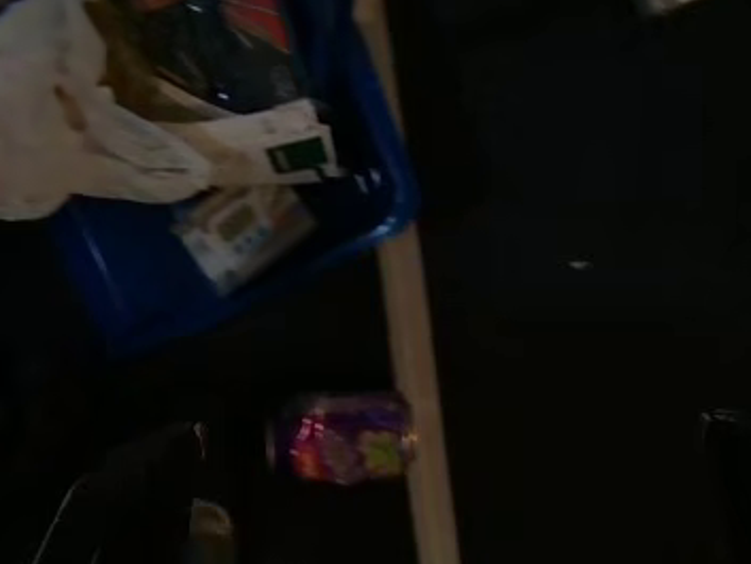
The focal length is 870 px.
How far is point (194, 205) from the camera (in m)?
0.542
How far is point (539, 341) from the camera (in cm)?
58.6
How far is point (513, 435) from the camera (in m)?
0.588
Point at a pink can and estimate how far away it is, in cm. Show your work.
Position in the image: (343, 433)
Opposite edges: (267, 442), (409, 437)
Span in pixels = √((409 - 267)² + (442 - 437)²) = 142 px
Physical span ≈ 9.2 cm
Depth = focal length · physical span / span in pixels = 870 · 9.2 / 142 = 56.4 cm
